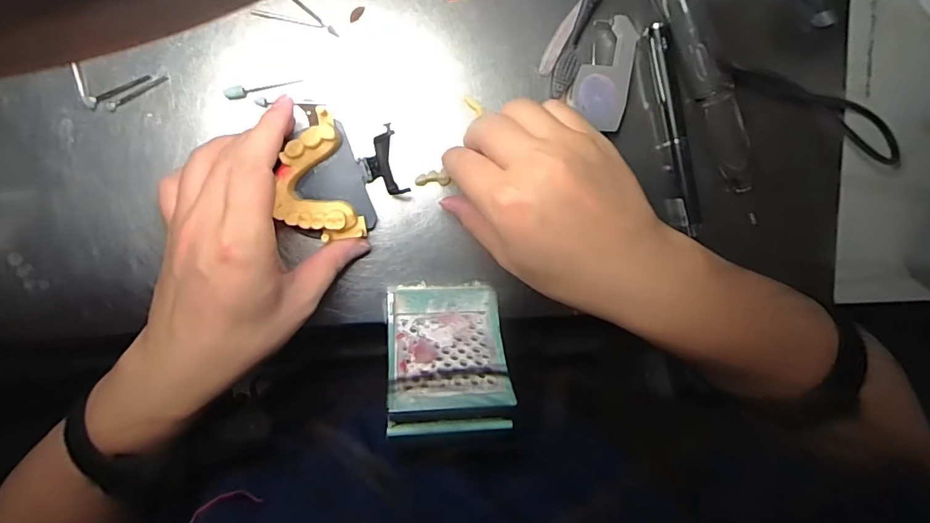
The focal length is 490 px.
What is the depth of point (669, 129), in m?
0.34
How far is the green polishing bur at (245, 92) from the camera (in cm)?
30.6
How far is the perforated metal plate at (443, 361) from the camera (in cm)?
31.1
